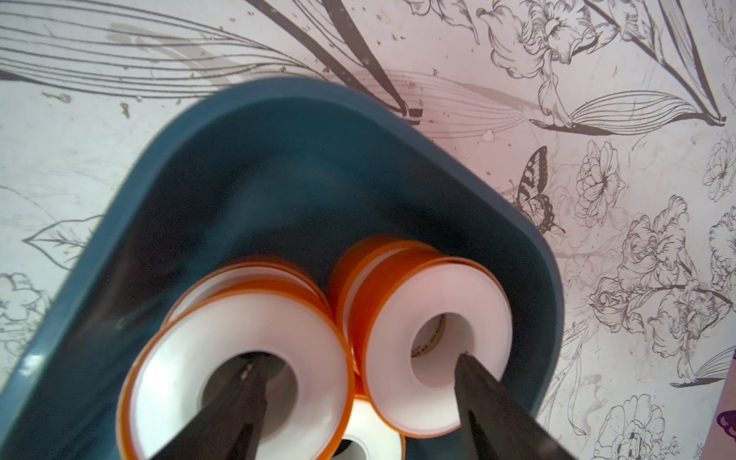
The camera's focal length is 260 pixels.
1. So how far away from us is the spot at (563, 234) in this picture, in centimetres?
Somewhere near 20.2 centimetres.
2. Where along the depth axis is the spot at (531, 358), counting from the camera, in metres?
Around 0.117 metres.
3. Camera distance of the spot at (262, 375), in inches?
I'd estimate 3.6 inches.
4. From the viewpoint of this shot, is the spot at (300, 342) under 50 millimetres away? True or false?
False
